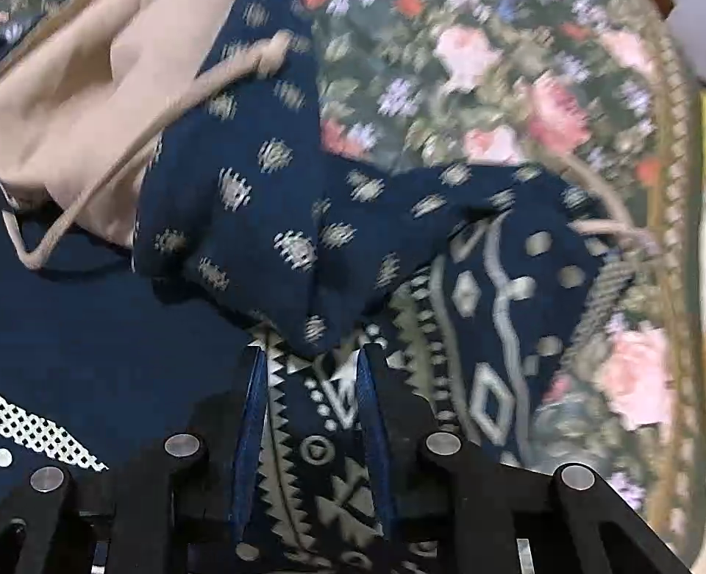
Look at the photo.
1. I'm wondering how far the surface at column 76, row 170 is from the surface at column 59, row 421. Answer in centimetres. No need to be exact. Don't use digits.
Ten centimetres.
2. I'm wondering how far the surface at column 476, row 371 is from the surface at column 376, row 448. Answer in centimetres. No need to be exact. Don't use digits.
Eight centimetres.
3. I'm wondering how far the surface at column 441, row 282 is from the surface at column 591, row 260. Answer in centimetres. No need to be exact. Don't use digits.
Six centimetres.
